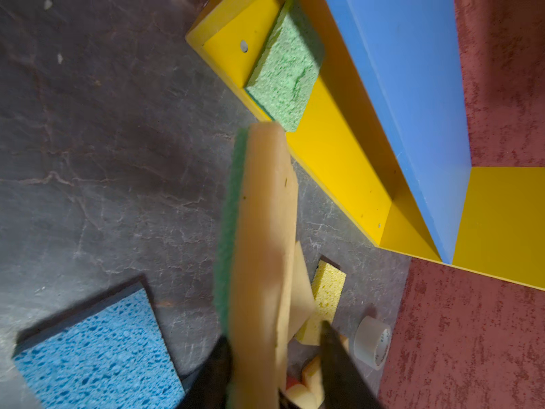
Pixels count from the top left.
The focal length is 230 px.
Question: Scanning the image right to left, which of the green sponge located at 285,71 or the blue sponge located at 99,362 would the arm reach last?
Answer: The blue sponge.

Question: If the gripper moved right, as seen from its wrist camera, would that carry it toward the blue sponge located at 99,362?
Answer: No.

